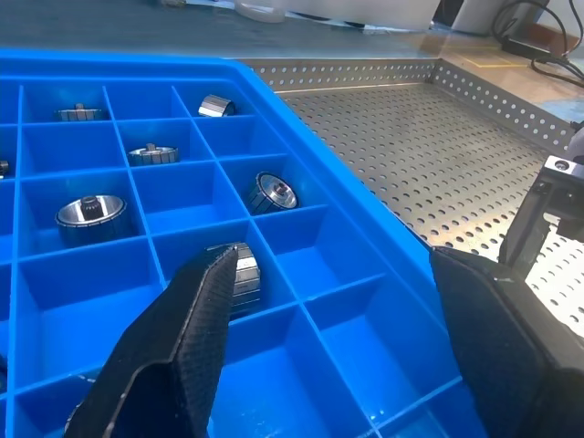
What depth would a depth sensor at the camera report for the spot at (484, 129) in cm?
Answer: Around 49.3cm.
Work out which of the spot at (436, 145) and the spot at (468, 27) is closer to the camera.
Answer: Looks like the spot at (436, 145).
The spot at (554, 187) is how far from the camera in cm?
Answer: 18.4cm.
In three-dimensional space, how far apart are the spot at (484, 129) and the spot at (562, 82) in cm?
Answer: About 51.5cm apart.
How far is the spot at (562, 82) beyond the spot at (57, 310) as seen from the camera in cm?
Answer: Around 64.8cm deeper.
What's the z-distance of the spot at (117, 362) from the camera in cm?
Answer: Roughly 6.2cm from the viewpoint.
